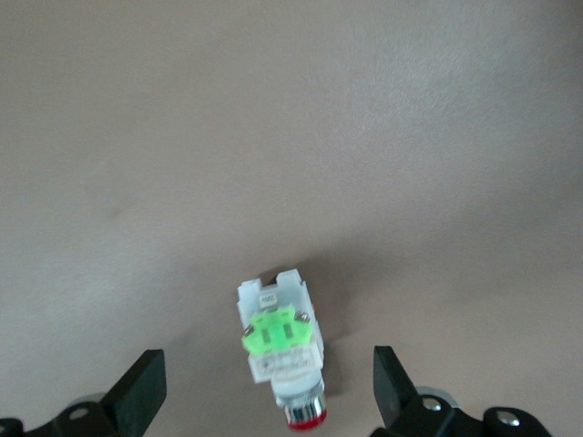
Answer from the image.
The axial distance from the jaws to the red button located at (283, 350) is 1.4 centimeters.
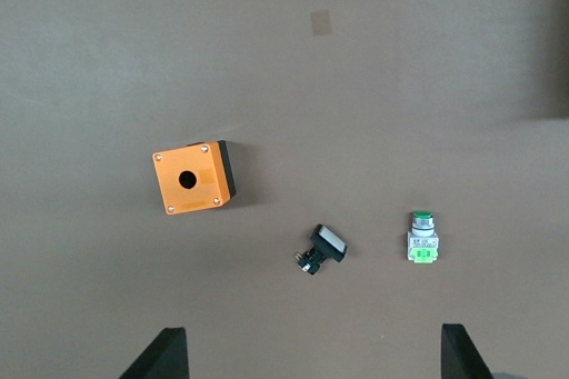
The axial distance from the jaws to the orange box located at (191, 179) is 35.3 centimeters.
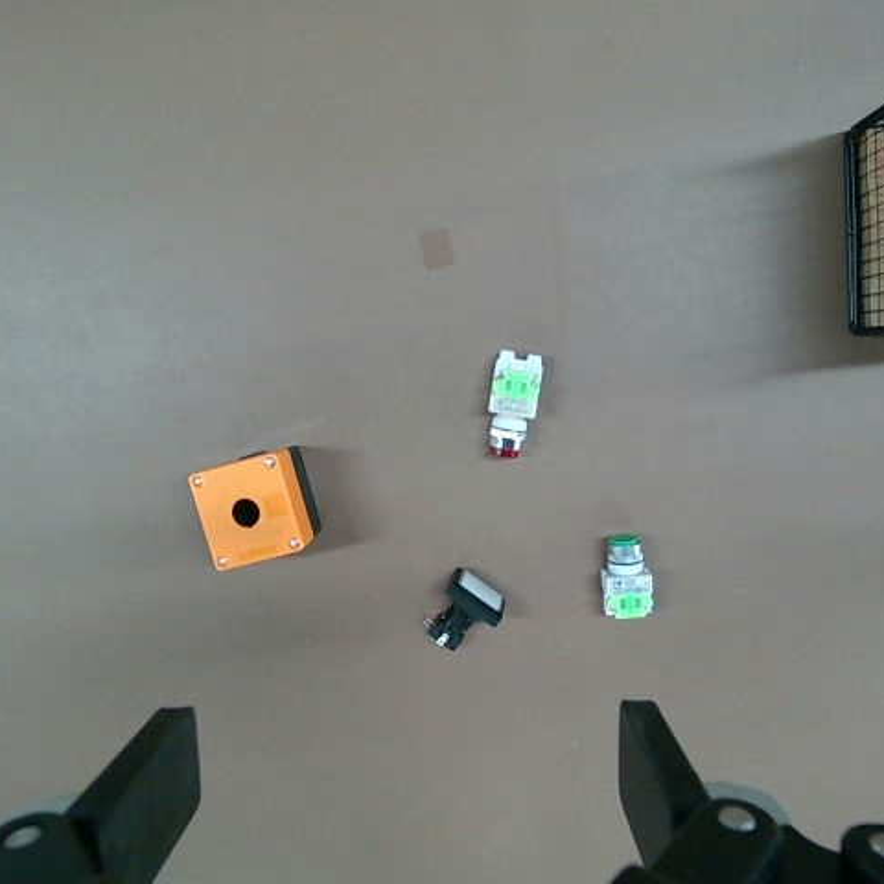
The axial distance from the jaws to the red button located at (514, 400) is 39.5 centimeters.
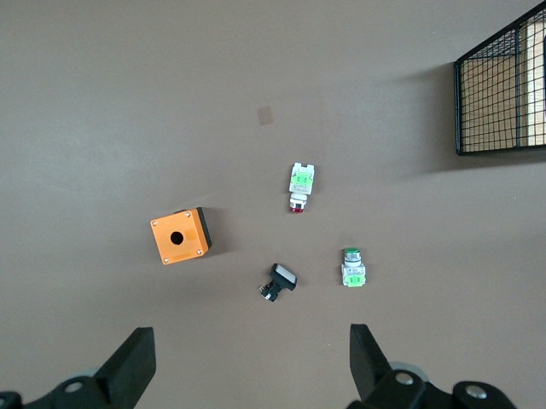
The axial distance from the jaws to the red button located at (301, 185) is 39.5 centimeters.
